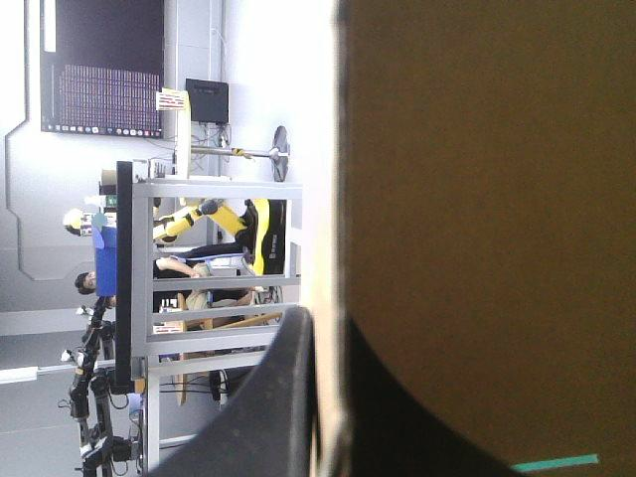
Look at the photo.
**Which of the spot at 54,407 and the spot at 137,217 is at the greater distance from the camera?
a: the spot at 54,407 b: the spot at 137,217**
a

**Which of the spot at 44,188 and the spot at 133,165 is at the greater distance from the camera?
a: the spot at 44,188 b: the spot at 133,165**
a

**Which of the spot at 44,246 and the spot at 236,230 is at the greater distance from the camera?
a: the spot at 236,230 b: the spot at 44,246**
b

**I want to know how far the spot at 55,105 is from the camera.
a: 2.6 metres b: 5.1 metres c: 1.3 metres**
b

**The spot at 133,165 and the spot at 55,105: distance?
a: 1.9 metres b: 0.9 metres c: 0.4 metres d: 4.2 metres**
d

